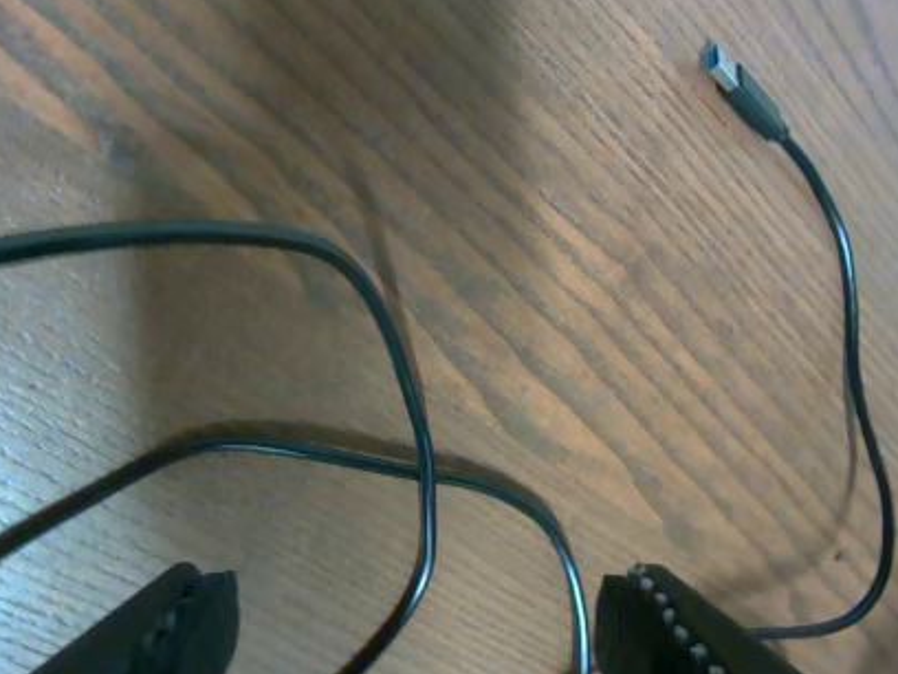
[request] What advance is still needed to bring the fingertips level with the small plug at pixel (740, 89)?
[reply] 20.4 centimetres
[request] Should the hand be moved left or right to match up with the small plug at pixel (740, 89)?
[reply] right
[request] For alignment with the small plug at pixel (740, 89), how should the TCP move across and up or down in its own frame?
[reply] 11.6 centimetres to the right, 4.5 centimetres up
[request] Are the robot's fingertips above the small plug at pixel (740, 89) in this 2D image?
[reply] no
